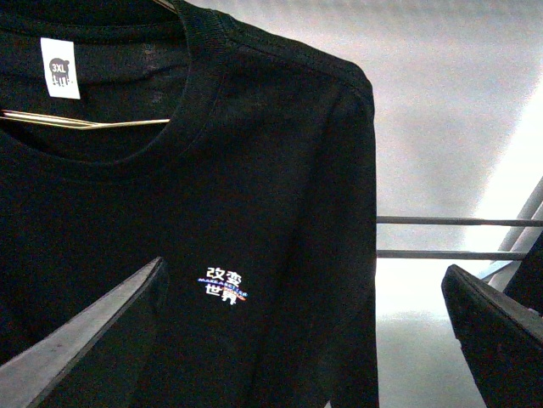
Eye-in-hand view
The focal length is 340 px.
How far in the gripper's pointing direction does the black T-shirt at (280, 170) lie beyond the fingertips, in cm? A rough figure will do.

About 15 cm

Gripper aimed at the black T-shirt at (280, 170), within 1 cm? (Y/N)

N

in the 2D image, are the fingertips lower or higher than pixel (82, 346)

Higher

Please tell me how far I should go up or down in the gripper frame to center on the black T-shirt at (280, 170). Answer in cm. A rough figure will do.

3 cm down

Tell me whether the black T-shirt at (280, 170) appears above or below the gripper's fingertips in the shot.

Above

